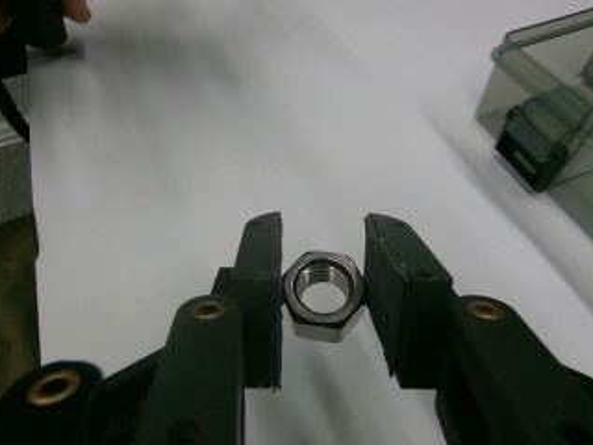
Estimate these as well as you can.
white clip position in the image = can't see any white clip
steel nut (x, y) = <323, 295>
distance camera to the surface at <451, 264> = 15 centimetres
